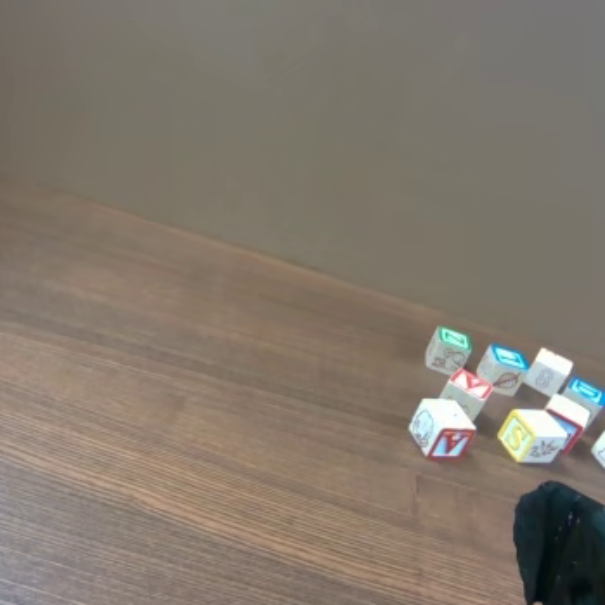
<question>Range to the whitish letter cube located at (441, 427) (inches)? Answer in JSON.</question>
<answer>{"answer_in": 15.2}</answer>
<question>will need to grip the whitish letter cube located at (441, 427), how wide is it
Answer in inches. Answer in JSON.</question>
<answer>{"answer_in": 1.7}</answer>
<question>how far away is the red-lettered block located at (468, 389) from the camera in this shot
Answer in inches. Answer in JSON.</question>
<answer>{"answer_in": 17.1}</answer>
